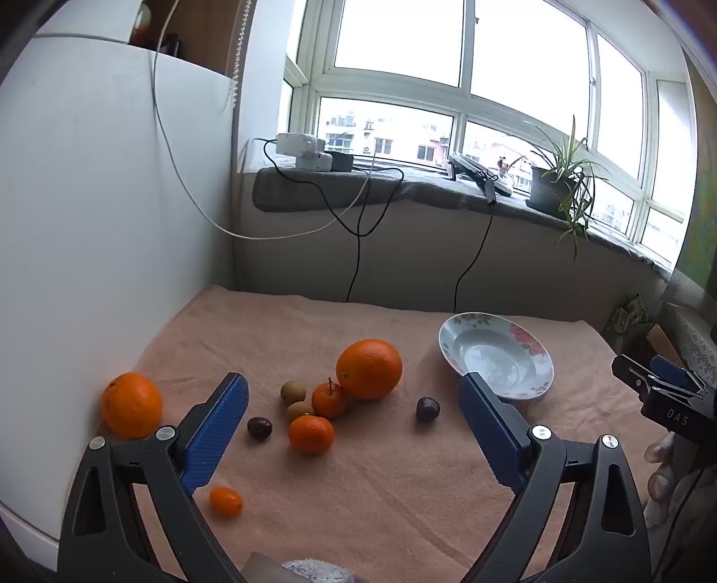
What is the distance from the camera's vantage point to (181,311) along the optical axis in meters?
0.371

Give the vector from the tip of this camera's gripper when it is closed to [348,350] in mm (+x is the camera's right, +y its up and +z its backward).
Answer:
(-4, -19, -149)

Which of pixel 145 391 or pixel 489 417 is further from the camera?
pixel 145 391

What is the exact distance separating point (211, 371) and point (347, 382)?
0.550 ft

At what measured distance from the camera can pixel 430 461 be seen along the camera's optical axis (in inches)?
8.79

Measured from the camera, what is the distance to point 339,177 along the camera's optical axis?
49.1cm

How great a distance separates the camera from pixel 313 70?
90.6 centimetres

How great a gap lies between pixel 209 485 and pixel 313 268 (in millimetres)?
459

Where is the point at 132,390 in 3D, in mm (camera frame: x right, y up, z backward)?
(-210, -88, -189)

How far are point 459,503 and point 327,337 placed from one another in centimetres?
26.7

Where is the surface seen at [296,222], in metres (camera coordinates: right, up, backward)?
(-0.113, 0.151, -0.530)

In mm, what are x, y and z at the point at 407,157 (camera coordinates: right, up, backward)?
(263, 683, -1194)

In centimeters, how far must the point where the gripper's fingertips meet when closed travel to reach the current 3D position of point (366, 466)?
14.7

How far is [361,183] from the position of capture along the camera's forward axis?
49.4cm

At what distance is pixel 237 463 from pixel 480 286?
0.581 metres

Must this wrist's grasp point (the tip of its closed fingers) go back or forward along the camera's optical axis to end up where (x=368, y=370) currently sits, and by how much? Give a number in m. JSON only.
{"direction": "forward", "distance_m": 0.131}

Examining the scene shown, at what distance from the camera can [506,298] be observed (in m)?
0.603

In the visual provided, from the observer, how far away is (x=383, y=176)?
1.657ft

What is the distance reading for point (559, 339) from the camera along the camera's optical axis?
41.5cm

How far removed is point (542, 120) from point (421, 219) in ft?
4.279

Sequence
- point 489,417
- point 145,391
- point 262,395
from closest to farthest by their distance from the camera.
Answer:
point 489,417 < point 145,391 < point 262,395

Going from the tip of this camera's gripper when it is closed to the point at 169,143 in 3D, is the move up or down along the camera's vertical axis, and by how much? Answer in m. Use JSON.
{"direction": "up", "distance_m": 0.240}

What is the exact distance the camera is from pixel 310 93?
967 mm

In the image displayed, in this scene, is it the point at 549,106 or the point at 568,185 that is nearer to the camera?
the point at 568,185

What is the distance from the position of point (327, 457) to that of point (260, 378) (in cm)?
12.5

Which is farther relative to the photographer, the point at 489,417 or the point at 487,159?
the point at 487,159

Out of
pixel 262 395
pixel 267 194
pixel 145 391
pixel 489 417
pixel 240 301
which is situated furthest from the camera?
pixel 267 194
